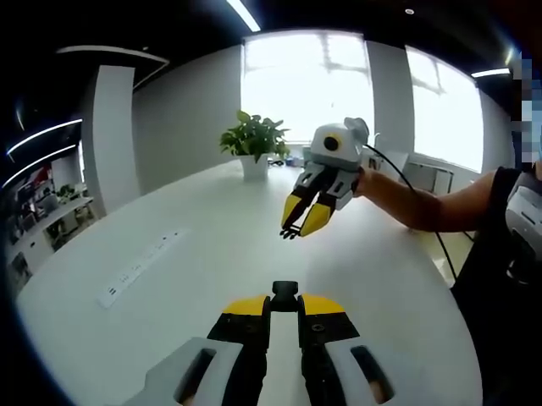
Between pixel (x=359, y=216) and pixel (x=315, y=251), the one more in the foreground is pixel (x=315, y=251).
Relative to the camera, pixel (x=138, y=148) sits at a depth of 225.8 cm.
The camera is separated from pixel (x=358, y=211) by 50.3 cm.
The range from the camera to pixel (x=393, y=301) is 20.3 cm.
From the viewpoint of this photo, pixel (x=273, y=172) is 106.4 cm away.
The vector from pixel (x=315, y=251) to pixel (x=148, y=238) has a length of 42.7 cm.
